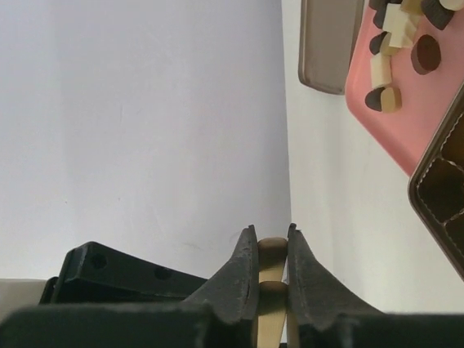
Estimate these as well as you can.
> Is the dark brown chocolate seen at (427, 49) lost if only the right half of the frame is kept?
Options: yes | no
no
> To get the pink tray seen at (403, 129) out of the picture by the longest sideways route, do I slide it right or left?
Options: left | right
left
